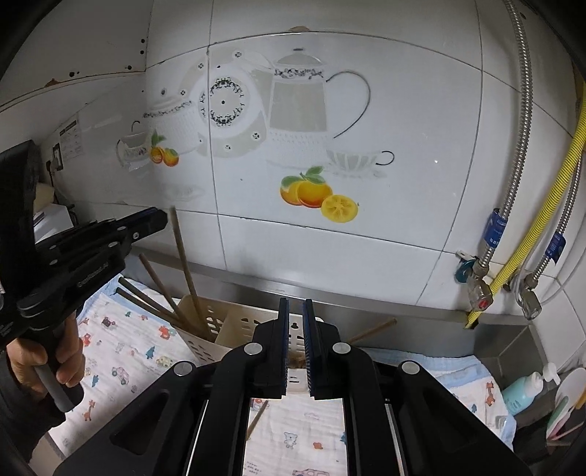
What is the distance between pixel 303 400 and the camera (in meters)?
0.30

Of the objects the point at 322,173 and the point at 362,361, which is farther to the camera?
the point at 322,173

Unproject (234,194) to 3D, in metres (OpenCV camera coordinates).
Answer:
(-0.081, -0.076, 0.299)

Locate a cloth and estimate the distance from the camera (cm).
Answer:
(121, 370), 29.3 cm

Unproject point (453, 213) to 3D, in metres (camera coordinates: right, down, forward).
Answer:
(0.205, -0.046, 0.230)

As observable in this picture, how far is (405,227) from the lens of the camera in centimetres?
26.2

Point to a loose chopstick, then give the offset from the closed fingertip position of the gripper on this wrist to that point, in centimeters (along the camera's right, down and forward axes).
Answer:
[256, 417], offset (-5.5, 22.2, 14.2)

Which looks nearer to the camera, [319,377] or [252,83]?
[319,377]

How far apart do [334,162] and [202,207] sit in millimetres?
208

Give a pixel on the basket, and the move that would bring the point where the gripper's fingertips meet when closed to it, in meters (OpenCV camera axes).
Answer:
(234,326), offset (-0.086, 0.077, 0.182)

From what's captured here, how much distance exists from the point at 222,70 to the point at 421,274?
38.5cm

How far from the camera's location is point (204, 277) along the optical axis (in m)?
0.38

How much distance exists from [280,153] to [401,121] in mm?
146

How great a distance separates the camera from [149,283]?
44.6 centimetres

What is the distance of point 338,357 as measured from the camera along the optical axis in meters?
0.07

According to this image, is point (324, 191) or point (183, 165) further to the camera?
point (183, 165)

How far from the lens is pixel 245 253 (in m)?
0.35

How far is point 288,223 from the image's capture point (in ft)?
1.00

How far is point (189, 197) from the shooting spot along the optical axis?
0.32m

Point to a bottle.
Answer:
(520, 392)
